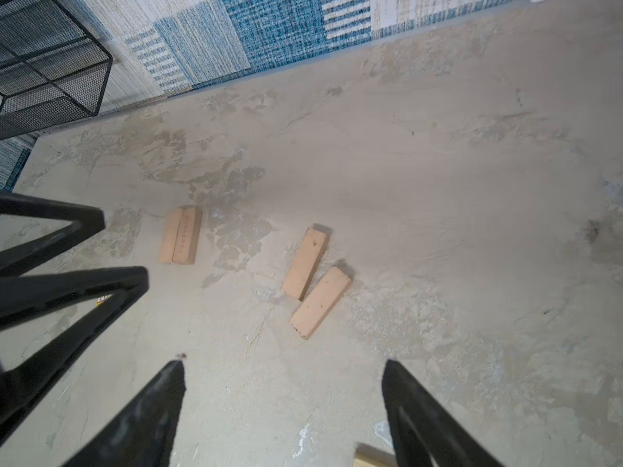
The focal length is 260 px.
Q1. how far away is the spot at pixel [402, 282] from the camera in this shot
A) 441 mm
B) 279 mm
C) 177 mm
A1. B

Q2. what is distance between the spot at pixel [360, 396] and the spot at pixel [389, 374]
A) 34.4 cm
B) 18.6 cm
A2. B

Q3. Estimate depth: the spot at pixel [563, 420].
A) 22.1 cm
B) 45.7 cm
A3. A

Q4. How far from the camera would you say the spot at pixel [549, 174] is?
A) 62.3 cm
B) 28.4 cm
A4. B

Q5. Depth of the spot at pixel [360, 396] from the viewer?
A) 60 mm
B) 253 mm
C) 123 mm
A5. B

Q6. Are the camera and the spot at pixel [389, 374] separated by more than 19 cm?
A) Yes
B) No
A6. B

